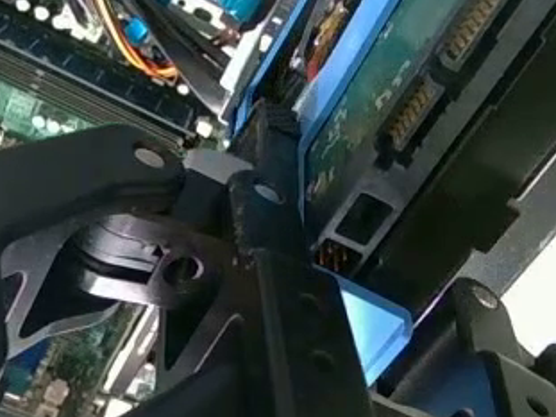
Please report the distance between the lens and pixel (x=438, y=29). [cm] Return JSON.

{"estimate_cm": 10.8}

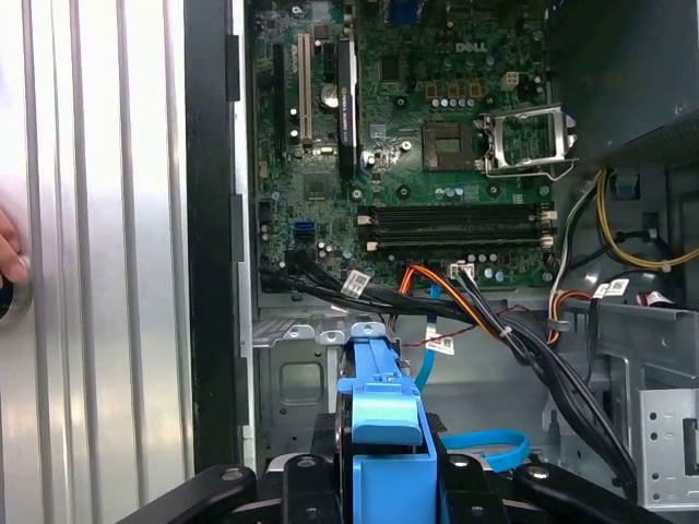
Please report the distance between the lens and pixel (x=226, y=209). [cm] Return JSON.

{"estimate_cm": 19.8}

